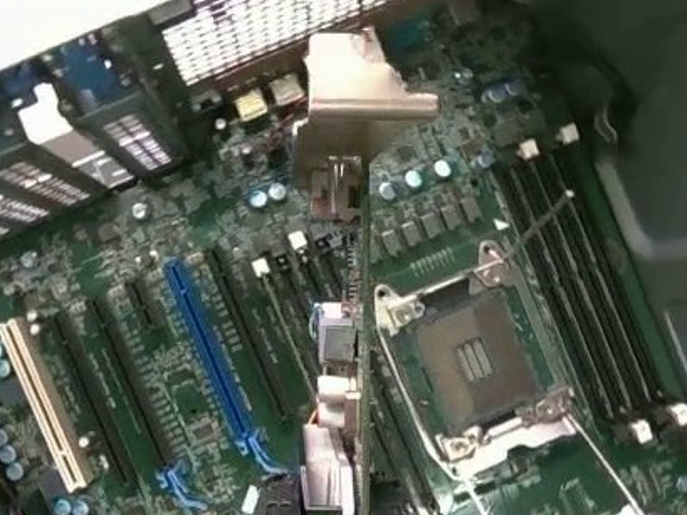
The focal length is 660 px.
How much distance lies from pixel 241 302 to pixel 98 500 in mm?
119

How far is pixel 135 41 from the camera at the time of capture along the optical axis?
0.22 meters

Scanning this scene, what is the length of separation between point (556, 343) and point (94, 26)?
0.25 meters

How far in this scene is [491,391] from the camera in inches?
12.69

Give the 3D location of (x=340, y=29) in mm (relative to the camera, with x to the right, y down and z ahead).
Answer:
(-2, -99, 295)

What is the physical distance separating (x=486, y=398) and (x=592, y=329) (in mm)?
61

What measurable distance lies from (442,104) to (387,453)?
0.17 m

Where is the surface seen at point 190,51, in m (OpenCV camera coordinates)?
(-0.057, -0.077, 0.248)

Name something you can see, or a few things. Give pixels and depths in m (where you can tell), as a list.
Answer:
- silver bracket (355, 109)
- square metal processor socket (471, 356): 0.324 m

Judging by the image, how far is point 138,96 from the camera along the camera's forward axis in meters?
0.21

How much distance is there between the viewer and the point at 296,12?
257mm

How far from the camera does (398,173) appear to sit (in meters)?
0.33

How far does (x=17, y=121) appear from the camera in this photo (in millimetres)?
208

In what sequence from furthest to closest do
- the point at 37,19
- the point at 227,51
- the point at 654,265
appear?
1. the point at 654,265
2. the point at 227,51
3. the point at 37,19

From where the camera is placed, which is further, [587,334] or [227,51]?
[587,334]

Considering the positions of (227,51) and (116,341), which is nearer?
(227,51)

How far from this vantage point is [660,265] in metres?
0.32

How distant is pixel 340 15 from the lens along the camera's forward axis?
282 mm
